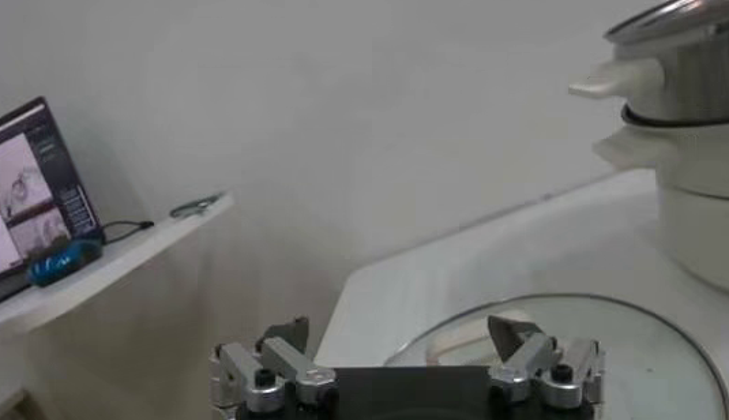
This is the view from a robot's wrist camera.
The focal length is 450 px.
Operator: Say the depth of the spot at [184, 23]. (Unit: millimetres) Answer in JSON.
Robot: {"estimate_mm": 722}
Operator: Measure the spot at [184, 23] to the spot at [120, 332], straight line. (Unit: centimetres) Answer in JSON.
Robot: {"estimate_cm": 62.5}
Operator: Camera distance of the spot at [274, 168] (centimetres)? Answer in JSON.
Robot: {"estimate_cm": 76.4}
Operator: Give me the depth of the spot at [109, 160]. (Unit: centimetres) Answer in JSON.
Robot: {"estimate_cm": 81.8}
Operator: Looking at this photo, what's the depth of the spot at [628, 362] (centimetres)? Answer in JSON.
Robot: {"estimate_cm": 32.1}
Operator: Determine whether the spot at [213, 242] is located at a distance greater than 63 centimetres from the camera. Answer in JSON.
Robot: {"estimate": true}
